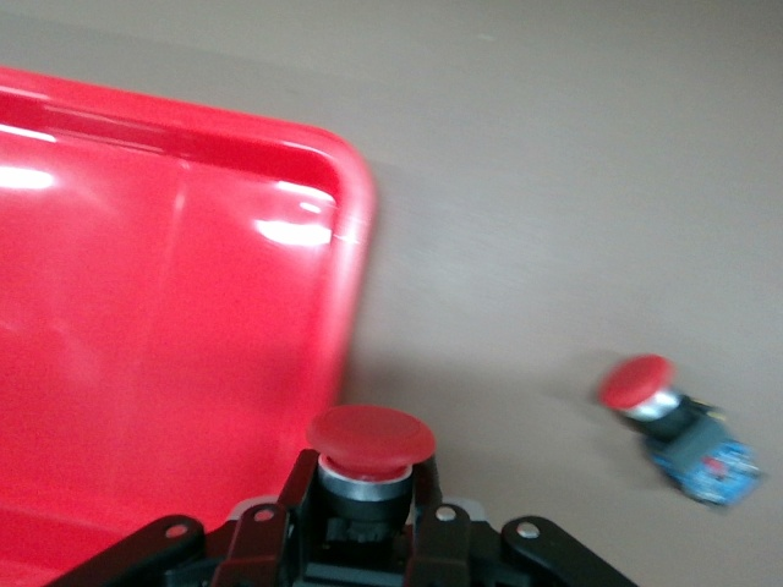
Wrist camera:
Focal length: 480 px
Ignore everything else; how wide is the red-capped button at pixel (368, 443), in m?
0.038 m
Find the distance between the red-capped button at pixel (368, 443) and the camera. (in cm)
13.5 cm
